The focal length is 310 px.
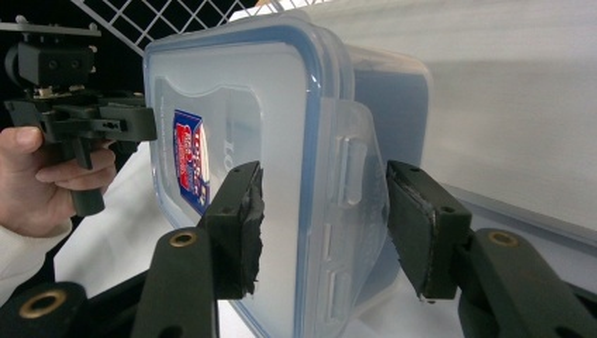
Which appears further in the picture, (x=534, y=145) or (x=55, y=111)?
(x=55, y=111)

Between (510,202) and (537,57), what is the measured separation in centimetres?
8.0

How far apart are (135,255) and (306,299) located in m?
0.298

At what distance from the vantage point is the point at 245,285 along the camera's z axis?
0.073 meters

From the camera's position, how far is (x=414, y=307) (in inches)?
5.74

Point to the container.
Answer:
(280, 140)

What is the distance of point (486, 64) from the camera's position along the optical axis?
169mm

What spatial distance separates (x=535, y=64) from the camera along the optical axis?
6.00 inches

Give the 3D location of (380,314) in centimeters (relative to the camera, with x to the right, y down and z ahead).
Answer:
(4.1, 7.3, 15.2)

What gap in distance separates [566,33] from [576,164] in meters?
0.074

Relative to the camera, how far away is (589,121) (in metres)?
0.126

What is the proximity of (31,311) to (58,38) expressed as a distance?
0.289m

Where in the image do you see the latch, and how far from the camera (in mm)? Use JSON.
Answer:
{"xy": [348, 189], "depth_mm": 83}

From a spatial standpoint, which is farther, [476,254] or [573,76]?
[573,76]

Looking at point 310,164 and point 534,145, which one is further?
point 534,145

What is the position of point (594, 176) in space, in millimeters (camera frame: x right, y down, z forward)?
(114, 3, 117)

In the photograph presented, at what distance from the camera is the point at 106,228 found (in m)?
0.400

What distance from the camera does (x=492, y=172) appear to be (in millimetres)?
139

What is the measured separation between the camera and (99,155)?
0.281 meters
